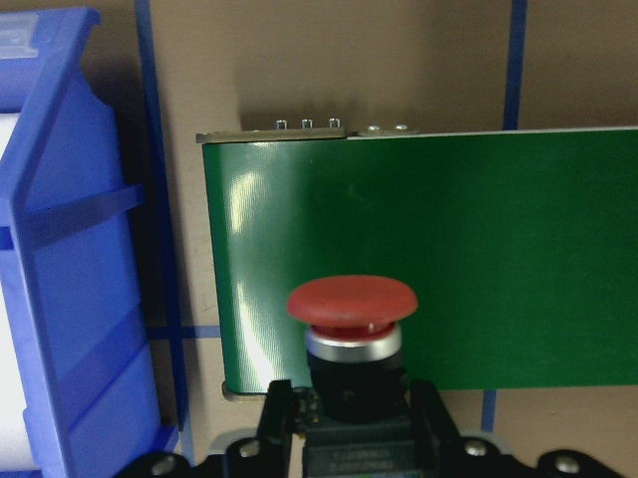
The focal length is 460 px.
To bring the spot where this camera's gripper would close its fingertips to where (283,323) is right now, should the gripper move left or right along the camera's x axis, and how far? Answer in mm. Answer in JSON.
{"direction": "left", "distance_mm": 35}

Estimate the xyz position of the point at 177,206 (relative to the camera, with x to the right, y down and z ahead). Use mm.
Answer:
(-101, -24, 326)

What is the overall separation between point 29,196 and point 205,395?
0.709ft

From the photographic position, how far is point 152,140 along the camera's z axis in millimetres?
314

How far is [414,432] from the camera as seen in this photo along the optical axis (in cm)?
12.7

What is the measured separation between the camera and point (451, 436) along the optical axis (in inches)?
4.49

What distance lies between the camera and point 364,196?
0.829ft

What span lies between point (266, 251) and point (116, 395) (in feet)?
0.45

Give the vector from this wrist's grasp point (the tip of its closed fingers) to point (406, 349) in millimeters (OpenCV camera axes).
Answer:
(38, 7, 113)

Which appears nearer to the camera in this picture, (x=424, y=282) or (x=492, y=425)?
(x=424, y=282)

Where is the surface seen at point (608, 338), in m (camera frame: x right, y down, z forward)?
(0.168, 0.057, 0.271)

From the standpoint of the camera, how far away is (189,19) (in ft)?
0.97

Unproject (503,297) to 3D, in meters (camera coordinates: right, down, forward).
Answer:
(0.105, 0.033, 0.266)

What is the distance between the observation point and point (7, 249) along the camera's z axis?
189 millimetres

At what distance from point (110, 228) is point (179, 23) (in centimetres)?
13.9

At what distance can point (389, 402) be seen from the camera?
137mm

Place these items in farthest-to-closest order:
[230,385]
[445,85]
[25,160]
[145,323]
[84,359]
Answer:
1. [145,323]
2. [445,85]
3. [230,385]
4. [84,359]
5. [25,160]

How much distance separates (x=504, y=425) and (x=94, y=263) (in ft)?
1.06

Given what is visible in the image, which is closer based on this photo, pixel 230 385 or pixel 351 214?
pixel 351 214

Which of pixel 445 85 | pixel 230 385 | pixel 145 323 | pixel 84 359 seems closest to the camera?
pixel 84 359

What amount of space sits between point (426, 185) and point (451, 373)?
0.12 m

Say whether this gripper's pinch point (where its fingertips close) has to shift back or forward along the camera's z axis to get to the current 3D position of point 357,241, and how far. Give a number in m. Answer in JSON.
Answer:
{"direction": "forward", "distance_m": 0.099}

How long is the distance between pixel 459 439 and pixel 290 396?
5.1 centimetres

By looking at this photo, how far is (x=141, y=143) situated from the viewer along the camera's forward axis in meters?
0.32

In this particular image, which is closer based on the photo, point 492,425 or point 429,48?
point 429,48

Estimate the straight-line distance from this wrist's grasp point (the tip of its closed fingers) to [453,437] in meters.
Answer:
0.05

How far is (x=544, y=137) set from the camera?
0.24 m
